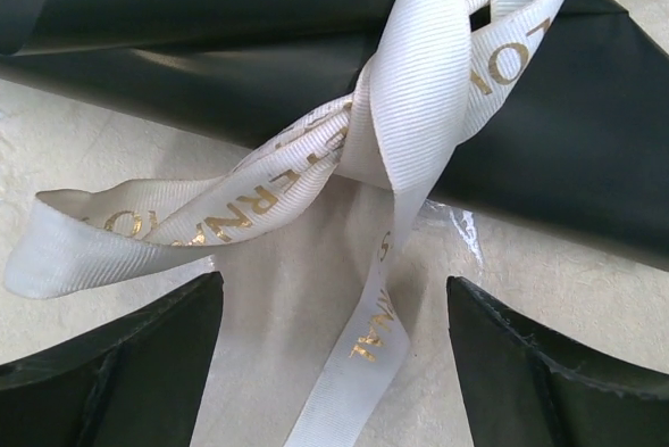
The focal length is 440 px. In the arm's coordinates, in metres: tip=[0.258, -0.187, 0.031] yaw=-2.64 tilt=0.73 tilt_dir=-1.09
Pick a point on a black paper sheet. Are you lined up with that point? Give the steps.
Black paper sheet: pixel (220, 36)
Going straight down, the gripper lands at: (335, 270)
Gap right in the picture ≈ -0.025 m
Gap up in the picture ≈ 0.069 m
Picture right, in the arm's axes = (cos(yaw), sin(yaw)) = (cos(-2.64), sin(-2.64)) = (-0.877, -0.481)
Picture up, in the arm's axes = (-sin(yaw), cos(yaw)) = (0.481, -0.877)
Move = gap right * picture right + gap up * picture up = -0.025 * (-0.877, -0.481) + 0.069 * (0.481, -0.877) = (0.055, -0.048) m
New position = tip + move = (0.258, -0.187) + (0.055, -0.048) = (0.313, -0.235) m
Distance to move = sqrt(0.055^2 + (-0.048)^2) = 0.073 m
Lined up (within 0.02 m)? 0.073 >= 0.02, so no
